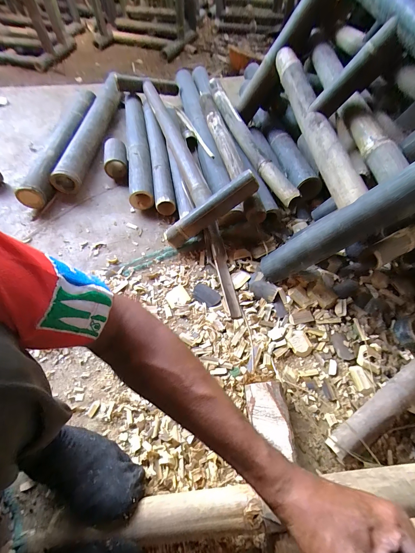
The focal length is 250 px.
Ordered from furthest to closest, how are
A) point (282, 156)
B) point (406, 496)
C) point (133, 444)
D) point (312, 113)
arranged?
point (282, 156) → point (312, 113) → point (133, 444) → point (406, 496)

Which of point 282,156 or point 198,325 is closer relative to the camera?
point 198,325

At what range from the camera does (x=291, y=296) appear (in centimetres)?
59.3

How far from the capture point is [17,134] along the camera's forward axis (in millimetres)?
982

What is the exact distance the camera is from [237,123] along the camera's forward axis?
78.9 cm

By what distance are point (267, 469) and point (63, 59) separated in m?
2.364

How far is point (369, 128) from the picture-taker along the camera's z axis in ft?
1.751

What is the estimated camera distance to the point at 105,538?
0.345 meters

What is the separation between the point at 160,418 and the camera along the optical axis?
472mm

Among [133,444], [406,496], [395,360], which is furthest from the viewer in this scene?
[395,360]

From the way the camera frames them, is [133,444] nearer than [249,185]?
Yes

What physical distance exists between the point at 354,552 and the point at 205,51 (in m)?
2.361

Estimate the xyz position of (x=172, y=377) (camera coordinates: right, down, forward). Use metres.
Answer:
(-0.036, 0.104, 0.260)

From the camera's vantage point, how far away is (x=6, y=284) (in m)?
0.178

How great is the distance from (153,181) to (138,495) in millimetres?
701

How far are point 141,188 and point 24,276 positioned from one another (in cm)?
60.6

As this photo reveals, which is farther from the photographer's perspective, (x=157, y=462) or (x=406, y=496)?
(x=157, y=462)

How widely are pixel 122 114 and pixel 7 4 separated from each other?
1.490 metres

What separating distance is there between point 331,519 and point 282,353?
0.340m

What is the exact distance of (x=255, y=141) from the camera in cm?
75.1

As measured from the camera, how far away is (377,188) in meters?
0.445

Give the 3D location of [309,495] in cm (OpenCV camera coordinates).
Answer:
(8.8, 18.8, 21.7)

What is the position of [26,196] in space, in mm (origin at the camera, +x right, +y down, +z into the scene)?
(-517, -230, 727)
